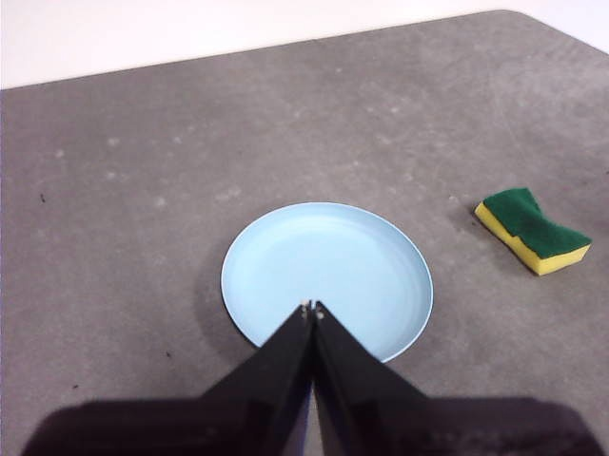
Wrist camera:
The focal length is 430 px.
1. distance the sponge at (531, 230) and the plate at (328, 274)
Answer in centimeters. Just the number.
23.0
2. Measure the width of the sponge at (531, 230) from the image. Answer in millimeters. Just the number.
55
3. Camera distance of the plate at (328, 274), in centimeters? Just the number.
44.3
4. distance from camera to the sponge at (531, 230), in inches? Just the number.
18.7
